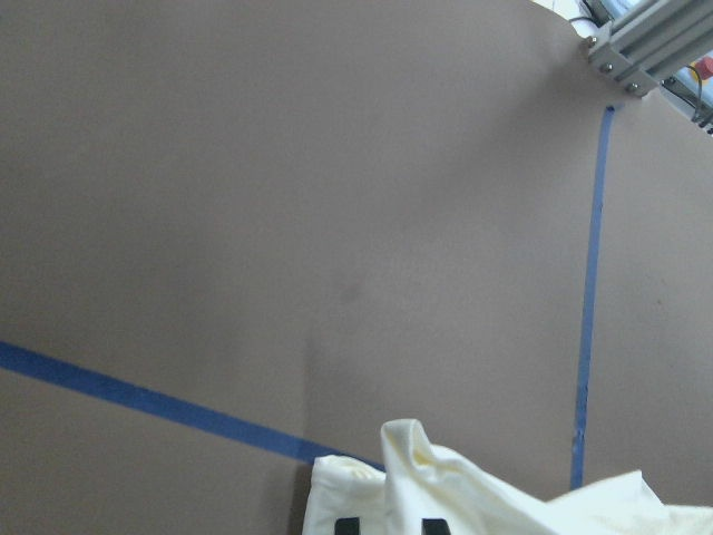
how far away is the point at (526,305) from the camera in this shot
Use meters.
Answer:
approx. 0.279 meters
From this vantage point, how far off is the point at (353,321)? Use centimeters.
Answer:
approx. 22.7 centimeters
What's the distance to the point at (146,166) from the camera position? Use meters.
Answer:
approx. 0.199 meters
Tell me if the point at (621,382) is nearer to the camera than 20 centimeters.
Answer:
no
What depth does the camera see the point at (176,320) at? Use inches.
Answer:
approx. 7.6 inches
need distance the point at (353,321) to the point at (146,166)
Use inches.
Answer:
approx. 4.1 inches
